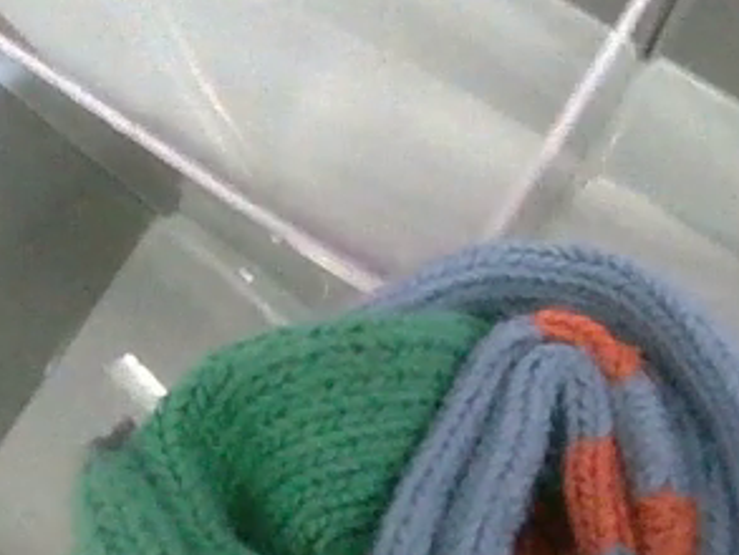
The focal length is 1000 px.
**Looking at this photo, what's the depth of the spot at [702, 129]? (Unit: centimetres)**
Around 18.3 cm.

**Tell me how far into the scene the spot at [170, 324] sits, measured from the camera. (Unit: centimetres)**
18.7 cm, roughly.

**depth of the spot at [351, 210]
(Unit: centimetres)**
18.6 cm, roughly.

**What's the straight distance from the spot at [702, 129] over to the spot at [379, 6]? (Unit: centimetres)**
About 6.5 cm.

**Depth to the spot at [379, 6], please. (Unit: centimetres)**
It's about 19.3 cm away.

